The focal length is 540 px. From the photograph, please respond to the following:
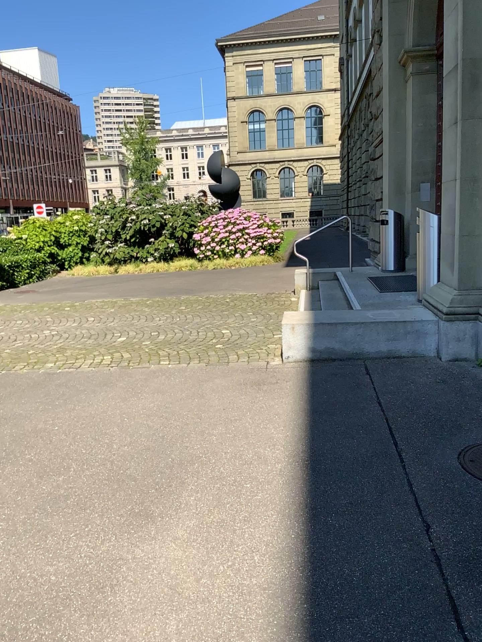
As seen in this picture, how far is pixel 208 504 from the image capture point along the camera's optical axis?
9.47 ft

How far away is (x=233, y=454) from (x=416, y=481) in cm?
114

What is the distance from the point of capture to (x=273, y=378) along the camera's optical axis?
4945 mm

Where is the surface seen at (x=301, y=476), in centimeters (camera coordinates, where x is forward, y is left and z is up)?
(312, -36, -95)

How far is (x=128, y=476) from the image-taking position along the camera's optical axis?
10.6 ft

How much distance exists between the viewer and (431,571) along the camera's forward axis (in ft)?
7.29

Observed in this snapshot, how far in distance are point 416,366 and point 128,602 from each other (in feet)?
11.6

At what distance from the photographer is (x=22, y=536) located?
2.66 metres

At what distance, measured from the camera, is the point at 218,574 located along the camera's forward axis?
2.32 m

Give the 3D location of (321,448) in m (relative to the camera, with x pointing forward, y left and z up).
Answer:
(3.42, -0.52, -0.86)

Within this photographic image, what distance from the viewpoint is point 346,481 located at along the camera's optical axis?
3000 millimetres

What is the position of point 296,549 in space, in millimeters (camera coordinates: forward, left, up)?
(2461, -259, -1082)

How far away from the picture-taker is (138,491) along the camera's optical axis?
305 centimetres

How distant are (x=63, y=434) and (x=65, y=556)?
4.93ft

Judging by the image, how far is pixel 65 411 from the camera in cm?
432

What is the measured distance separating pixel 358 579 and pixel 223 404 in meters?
2.27

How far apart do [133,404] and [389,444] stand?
2106mm
